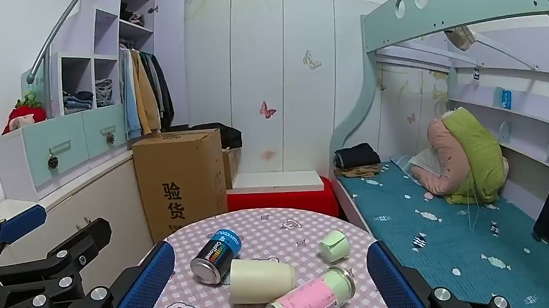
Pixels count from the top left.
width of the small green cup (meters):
0.064
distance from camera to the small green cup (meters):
0.454
